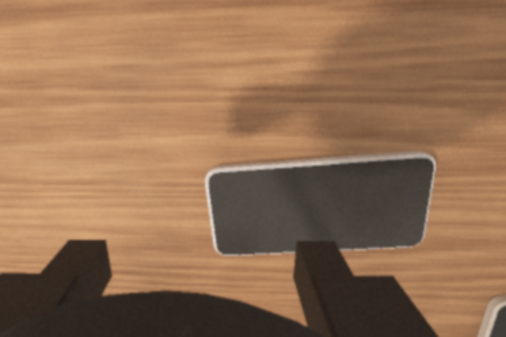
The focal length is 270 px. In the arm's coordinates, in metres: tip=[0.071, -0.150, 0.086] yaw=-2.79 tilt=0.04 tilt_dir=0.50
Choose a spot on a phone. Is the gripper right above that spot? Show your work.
Phone: pixel (320, 203)
Spot straight below the gripper: (219, 162)
Offset right in the image ≈ 0.069 m
Offset up in the image ≈ -0.025 m
Image right, in the arm's axes = (cos(yaw), sin(yaw)) = (cos(-2.79), sin(-2.79)) = (-0.939, -0.344)
Image up, in the arm's axes = (-sin(yaw), cos(yaw)) = (0.344, -0.939)
Move = offset right · image right + offset up · image up = 0.069 · (-0.939, -0.344) + (-0.025) · (0.344, -0.939) = (-0.073, 0.000) m
Target = tip + move = (0.071, -0.150) + (-0.073, 0.000) = (-0.002, -0.150) m
Distance to move = √((-0.073)² + 0.000²) = 0.073 m
Lined up (within 0.02 m)? 0.073 ≥ 0.02, so no
